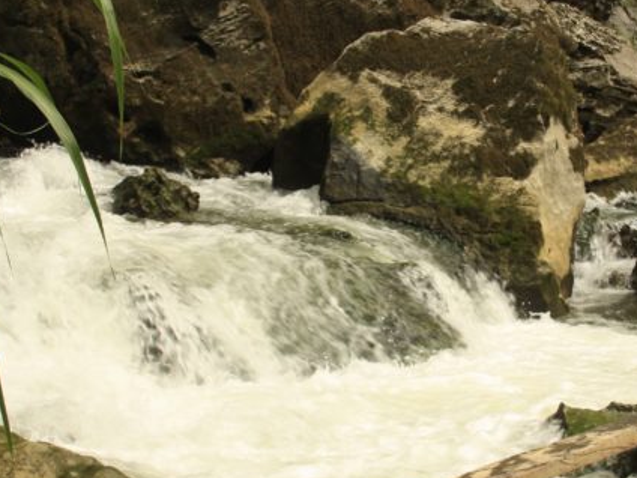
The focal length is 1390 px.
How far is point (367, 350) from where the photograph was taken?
8195mm

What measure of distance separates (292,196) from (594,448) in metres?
5.45

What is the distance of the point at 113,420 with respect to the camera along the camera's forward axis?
262 inches

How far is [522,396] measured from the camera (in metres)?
7.34

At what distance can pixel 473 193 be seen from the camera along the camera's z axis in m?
9.82

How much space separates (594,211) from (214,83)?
135 inches

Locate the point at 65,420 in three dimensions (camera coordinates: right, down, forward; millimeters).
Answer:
(-1177, 845, 6568)

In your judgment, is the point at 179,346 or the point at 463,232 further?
the point at 463,232

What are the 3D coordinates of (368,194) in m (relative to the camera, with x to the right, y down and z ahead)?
(0.37, -0.32, 10.04)

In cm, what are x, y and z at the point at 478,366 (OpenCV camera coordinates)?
(95, 75, 817)

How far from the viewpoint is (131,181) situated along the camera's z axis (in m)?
9.91

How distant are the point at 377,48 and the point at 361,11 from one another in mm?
2480

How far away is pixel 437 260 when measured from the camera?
9388 millimetres

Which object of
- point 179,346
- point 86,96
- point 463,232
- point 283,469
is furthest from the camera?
point 86,96

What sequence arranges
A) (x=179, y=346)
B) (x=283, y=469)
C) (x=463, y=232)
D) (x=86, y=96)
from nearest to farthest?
(x=283, y=469), (x=179, y=346), (x=463, y=232), (x=86, y=96)

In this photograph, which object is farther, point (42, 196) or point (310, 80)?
point (310, 80)

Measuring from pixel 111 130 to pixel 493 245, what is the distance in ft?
11.8

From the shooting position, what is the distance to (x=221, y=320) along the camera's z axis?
26.0 feet

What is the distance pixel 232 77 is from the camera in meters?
11.8

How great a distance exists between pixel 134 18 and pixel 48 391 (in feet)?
18.0

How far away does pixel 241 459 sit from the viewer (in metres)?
6.17

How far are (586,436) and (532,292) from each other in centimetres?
401

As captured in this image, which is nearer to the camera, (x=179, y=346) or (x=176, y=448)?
(x=176, y=448)
